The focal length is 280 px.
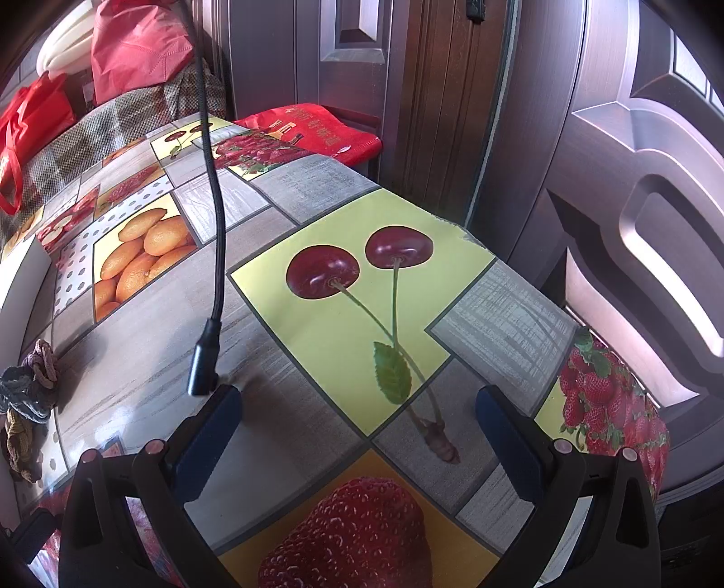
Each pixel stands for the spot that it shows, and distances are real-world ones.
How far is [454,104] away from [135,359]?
0.335 metres

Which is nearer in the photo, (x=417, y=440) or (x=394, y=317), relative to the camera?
(x=417, y=440)

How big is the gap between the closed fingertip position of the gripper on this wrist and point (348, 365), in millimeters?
18

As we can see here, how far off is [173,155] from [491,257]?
0.378m

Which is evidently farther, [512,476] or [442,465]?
[442,465]

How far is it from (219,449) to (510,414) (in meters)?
0.101

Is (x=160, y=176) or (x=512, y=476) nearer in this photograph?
(x=512, y=476)

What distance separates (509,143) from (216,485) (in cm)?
44.6

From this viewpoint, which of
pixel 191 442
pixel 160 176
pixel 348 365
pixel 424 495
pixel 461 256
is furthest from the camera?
pixel 160 176

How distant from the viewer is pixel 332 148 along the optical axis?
47.8 centimetres

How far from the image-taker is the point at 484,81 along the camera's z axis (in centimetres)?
17.6

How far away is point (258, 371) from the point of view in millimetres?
115

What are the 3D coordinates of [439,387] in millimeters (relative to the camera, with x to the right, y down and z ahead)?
(34, 34, 111)

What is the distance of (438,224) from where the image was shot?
169 mm

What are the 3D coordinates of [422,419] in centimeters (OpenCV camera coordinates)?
(2.5, 4.5, 10.3)

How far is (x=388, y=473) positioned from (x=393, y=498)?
0.011m

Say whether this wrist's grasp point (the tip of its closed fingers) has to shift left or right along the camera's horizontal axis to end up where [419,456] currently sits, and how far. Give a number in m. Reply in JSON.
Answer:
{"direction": "right", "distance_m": 0.022}

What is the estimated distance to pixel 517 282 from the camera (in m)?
0.144

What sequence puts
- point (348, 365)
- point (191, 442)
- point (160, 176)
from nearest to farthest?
point (191, 442) → point (348, 365) → point (160, 176)

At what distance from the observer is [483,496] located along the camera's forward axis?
84mm

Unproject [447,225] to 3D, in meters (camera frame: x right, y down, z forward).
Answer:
(0.057, -0.052, 0.167)

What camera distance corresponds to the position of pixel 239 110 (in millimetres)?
514

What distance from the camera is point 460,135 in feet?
0.774

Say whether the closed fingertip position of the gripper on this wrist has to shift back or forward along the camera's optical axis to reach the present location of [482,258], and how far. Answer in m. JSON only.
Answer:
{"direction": "forward", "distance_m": 0.024}

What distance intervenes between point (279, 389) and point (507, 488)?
0.105 meters

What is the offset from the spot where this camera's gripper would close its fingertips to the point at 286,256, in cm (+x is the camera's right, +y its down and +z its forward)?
(-4.3, -6.6, 2.7)

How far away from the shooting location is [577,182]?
24.7cm
